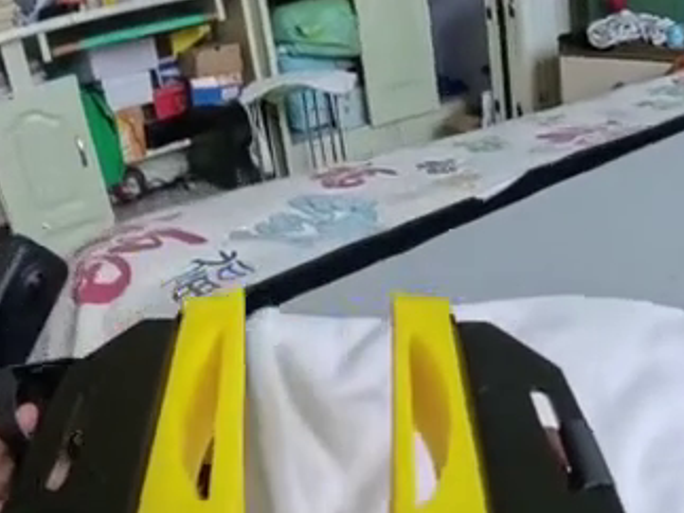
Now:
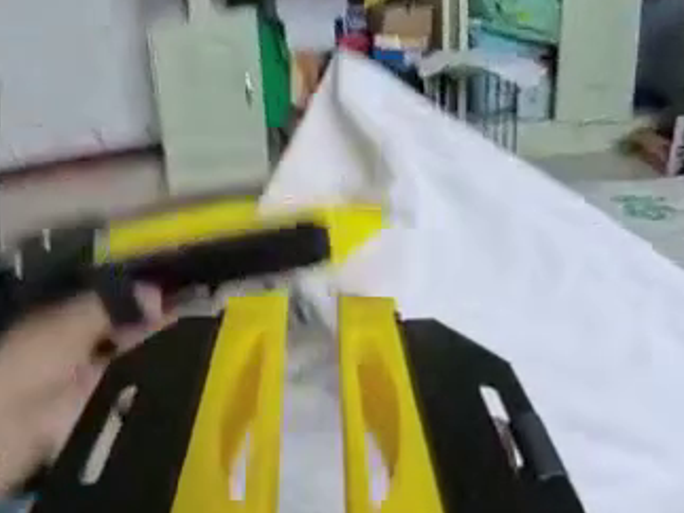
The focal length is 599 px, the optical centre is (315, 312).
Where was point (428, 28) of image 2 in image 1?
[239, 63]
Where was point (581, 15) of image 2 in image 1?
[376, 23]
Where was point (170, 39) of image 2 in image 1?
out of view
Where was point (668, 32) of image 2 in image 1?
[456, 22]
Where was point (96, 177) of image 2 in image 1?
out of view
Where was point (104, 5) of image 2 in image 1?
out of view
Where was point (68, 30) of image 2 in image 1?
out of view
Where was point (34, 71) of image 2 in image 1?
out of view
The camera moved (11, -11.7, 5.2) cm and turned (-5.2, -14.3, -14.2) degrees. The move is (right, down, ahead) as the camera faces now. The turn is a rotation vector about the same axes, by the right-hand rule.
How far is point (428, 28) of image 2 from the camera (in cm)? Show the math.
Same point in image 1: (239, 63)
Lens distortion: too large to triangulate
Estimated depth ≈ 241.9 cm
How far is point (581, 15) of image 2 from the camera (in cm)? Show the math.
Same point in image 1: (376, 23)
Lens distortion: too large to triangulate
Estimated depth ≈ 237.6 cm
